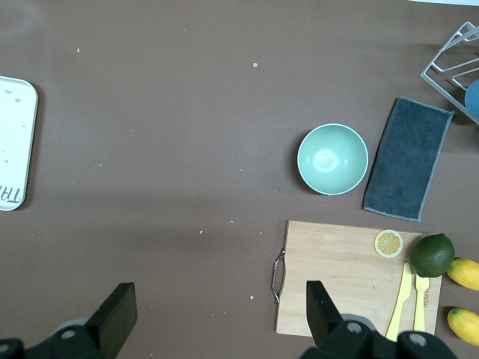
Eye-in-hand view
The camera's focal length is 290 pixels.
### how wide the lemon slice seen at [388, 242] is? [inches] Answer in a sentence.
That'd be about 2.3 inches.

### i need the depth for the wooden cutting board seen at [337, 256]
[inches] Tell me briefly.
Maybe 22.9 inches.

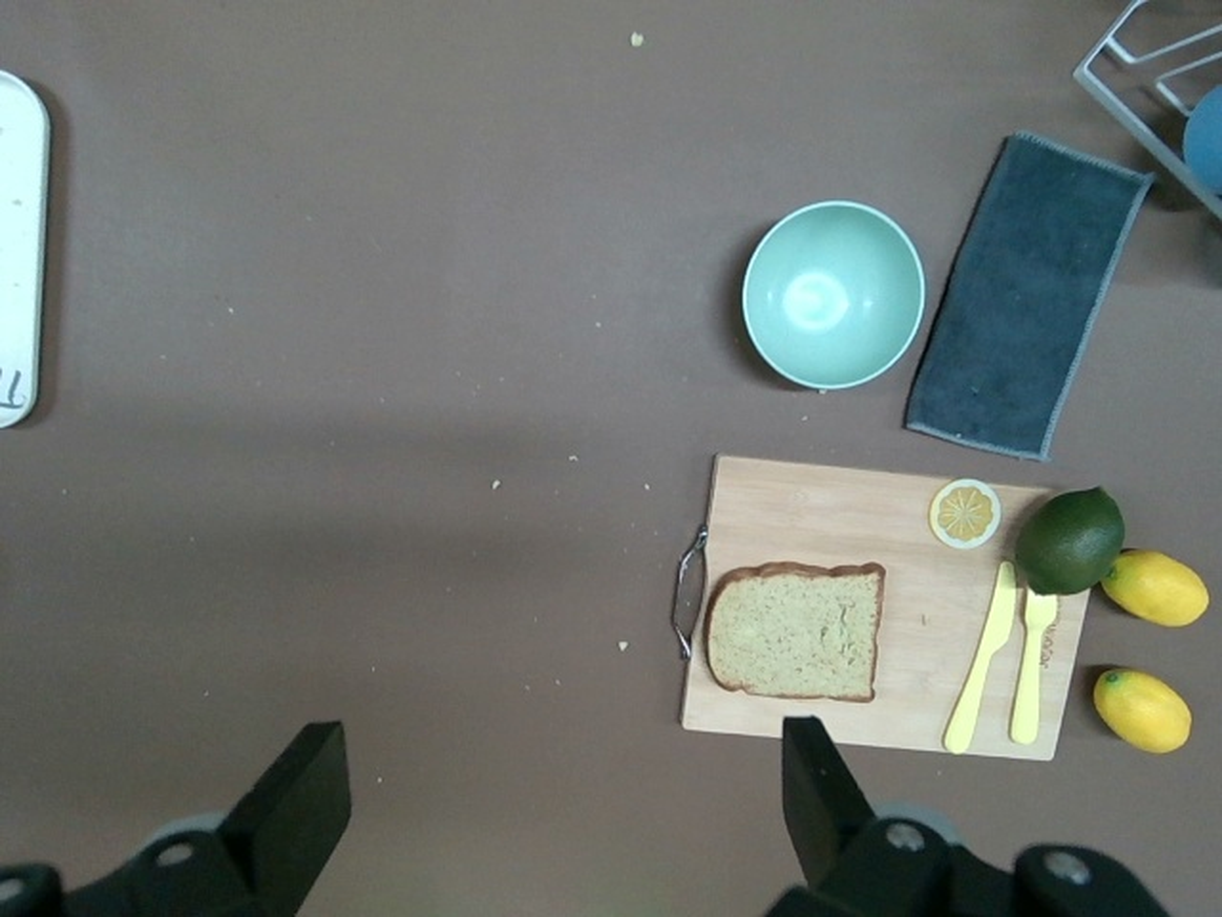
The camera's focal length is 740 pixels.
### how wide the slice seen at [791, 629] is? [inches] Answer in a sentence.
That'd be about 5.5 inches.

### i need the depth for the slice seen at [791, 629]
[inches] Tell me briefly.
Maybe 23.2 inches.

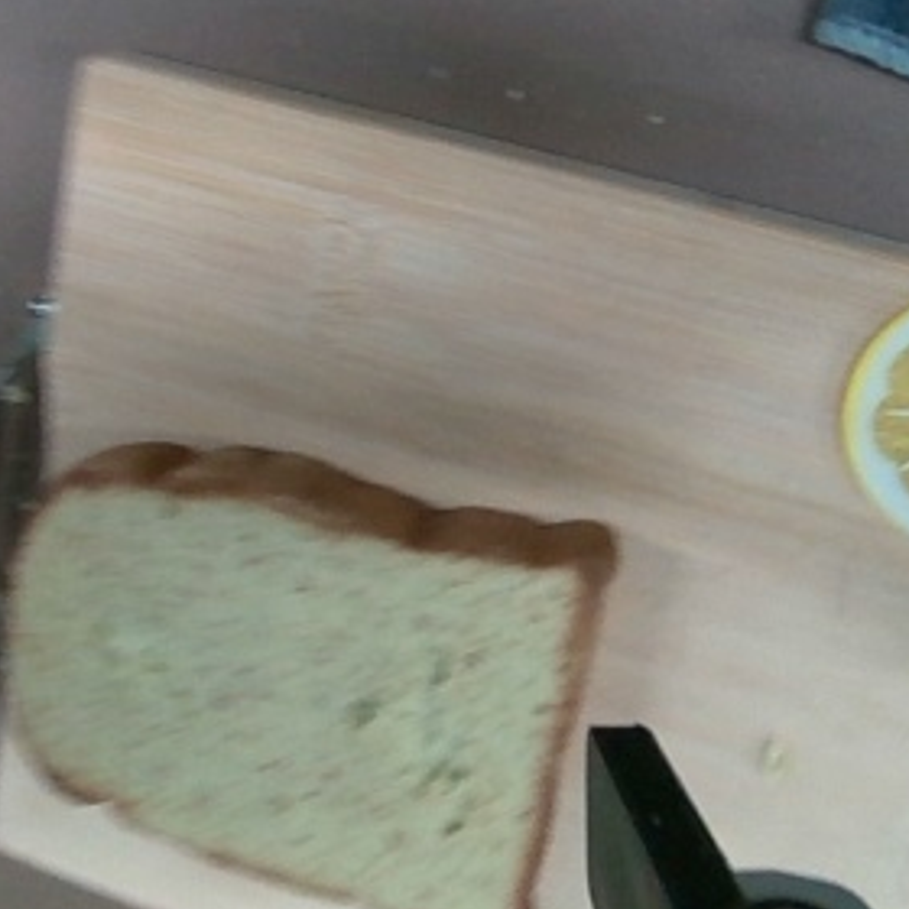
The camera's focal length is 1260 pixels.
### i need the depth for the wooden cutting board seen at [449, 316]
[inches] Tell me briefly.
Maybe 10.9 inches.

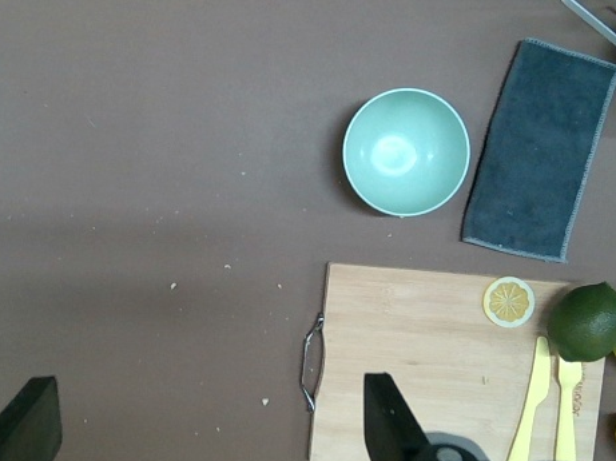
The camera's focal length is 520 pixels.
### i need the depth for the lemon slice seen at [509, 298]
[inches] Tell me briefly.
Maybe 22.7 inches.

